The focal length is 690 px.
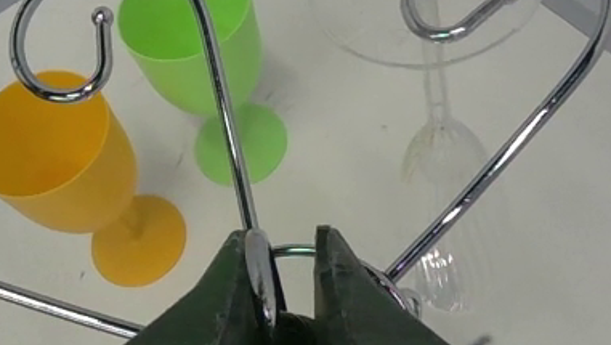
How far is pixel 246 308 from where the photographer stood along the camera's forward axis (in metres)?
0.104

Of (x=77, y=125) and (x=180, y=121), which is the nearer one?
(x=77, y=125)

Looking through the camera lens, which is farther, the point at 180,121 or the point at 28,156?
the point at 180,121

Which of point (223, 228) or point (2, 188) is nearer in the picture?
point (2, 188)

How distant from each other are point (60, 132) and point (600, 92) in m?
0.404

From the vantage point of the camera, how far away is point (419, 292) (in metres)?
0.487

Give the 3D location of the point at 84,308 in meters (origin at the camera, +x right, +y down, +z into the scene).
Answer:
(-0.164, 0.101, 0.510)

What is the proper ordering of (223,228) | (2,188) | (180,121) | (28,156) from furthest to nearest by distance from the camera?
(180,121)
(223,228)
(28,156)
(2,188)

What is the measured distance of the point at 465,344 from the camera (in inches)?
18.38

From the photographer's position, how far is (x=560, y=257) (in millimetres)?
486

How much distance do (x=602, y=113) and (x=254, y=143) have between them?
0.272 metres

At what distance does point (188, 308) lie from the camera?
100 millimetres

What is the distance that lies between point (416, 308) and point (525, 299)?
7.5 cm

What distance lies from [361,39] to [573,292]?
0.877ft

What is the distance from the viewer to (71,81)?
40.7 cm

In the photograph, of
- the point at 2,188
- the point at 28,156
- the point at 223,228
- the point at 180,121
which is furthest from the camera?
the point at 180,121

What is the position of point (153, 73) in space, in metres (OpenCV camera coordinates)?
(-0.092, -0.060, 0.413)

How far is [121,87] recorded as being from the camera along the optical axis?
607 mm

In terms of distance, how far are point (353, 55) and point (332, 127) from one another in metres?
0.070

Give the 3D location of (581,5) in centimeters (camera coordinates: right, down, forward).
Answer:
(23.4, -14.2, 58.7)

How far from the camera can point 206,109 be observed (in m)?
0.455

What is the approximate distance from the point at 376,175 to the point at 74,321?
0.818 feet

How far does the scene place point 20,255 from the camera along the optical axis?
0.541 m
